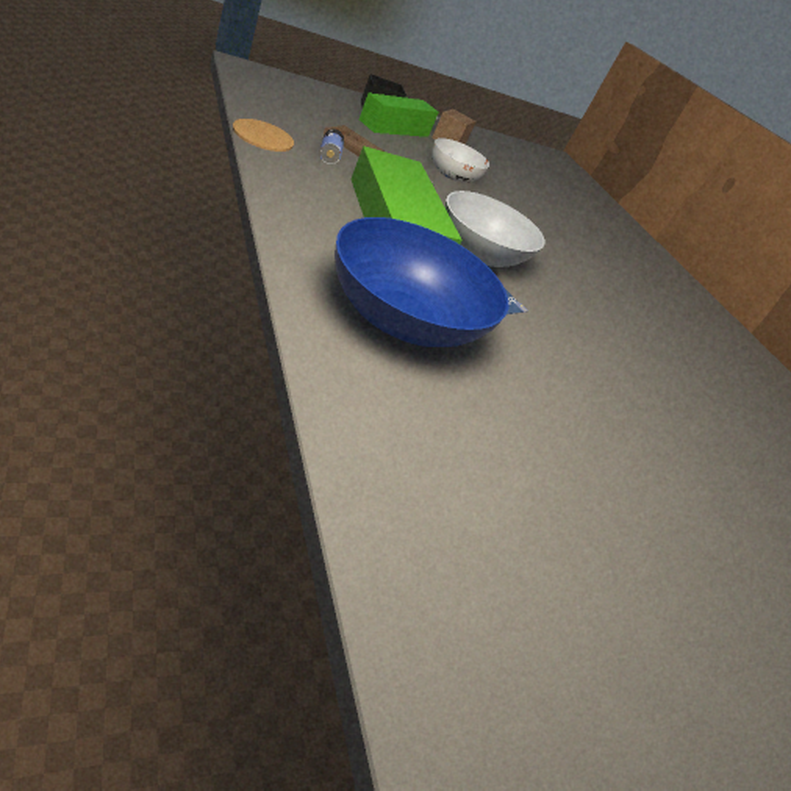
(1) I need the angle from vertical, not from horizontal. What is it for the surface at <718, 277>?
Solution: 0°
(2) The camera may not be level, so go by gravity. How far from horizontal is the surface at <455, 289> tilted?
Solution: 47°
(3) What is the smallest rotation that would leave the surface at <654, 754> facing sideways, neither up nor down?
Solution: 90°
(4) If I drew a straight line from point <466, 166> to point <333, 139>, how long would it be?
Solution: 24.4 cm
